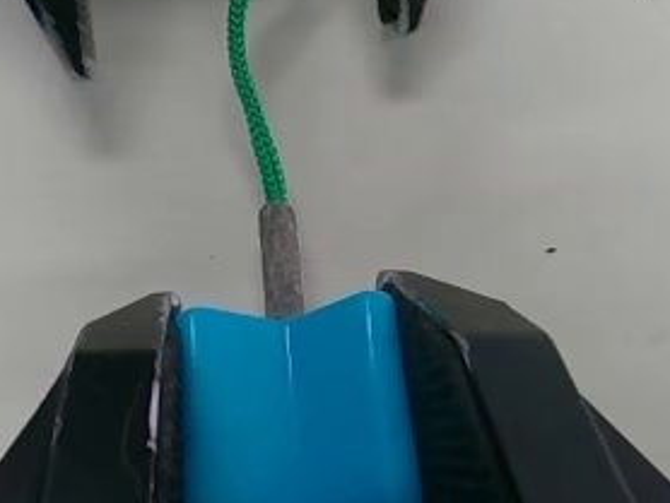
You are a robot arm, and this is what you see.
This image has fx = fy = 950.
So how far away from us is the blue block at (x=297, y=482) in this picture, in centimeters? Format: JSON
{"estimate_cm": 8.0}
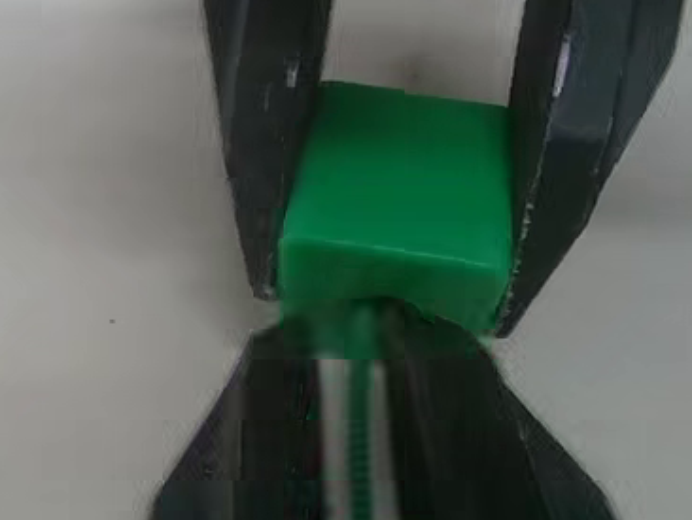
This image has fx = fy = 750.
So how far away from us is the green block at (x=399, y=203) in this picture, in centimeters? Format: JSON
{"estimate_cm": 9.1}
